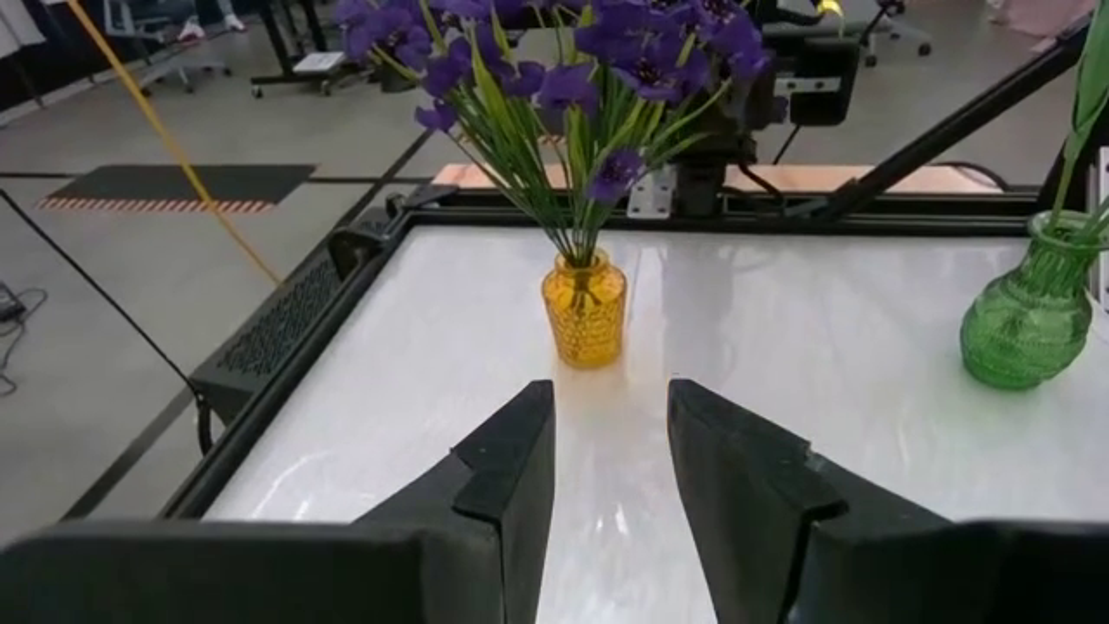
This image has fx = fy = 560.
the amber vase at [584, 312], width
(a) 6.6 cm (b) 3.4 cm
a
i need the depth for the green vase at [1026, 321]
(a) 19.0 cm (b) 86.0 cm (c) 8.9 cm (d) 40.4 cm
d
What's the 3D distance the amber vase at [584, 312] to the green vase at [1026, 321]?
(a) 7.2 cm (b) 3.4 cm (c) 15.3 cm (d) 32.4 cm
d
